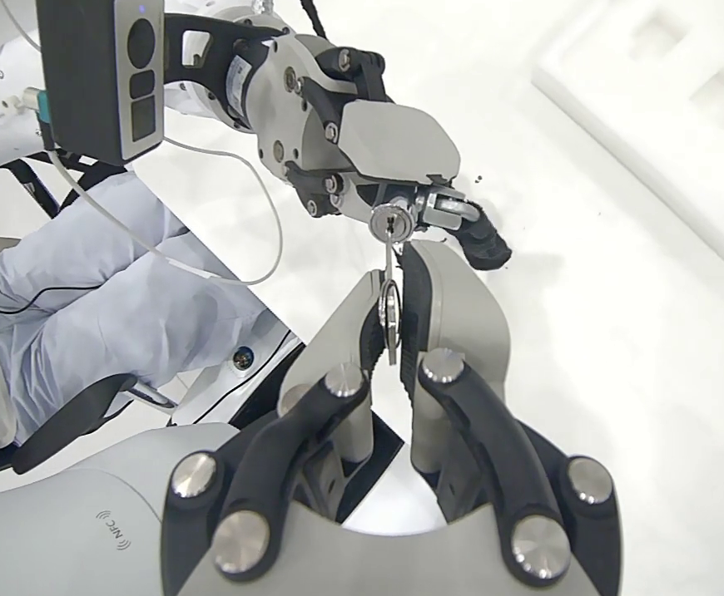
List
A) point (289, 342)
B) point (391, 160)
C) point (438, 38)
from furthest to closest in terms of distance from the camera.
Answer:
point (289, 342) > point (438, 38) > point (391, 160)

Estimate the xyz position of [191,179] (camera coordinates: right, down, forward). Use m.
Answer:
(-0.246, -0.169, 0.588)

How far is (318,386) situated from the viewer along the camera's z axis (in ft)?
0.291

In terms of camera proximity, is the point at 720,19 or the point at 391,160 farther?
the point at 720,19

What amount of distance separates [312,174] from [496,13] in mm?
386

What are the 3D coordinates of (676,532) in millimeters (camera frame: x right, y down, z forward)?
(321, 245, 374)

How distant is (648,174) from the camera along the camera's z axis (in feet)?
1.160

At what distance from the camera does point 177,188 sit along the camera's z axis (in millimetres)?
597

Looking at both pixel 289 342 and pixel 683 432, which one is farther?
pixel 289 342

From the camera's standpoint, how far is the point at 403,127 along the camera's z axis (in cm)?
17.2

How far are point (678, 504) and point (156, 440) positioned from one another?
0.549 metres

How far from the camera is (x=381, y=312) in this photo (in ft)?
0.382

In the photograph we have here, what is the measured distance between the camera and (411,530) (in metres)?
0.762

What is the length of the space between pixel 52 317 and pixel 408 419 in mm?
612

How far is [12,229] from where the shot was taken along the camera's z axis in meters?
1.749

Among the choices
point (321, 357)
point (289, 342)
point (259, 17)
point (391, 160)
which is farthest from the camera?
point (289, 342)

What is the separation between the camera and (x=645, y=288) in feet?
1.250

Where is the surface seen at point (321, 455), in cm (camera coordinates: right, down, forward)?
(-0.8, 3.1, 8.1)

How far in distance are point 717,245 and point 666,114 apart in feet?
0.458

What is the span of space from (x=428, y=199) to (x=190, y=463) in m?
0.129

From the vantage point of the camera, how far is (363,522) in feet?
2.520

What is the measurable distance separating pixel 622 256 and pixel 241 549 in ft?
1.462

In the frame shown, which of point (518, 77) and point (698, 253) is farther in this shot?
point (518, 77)
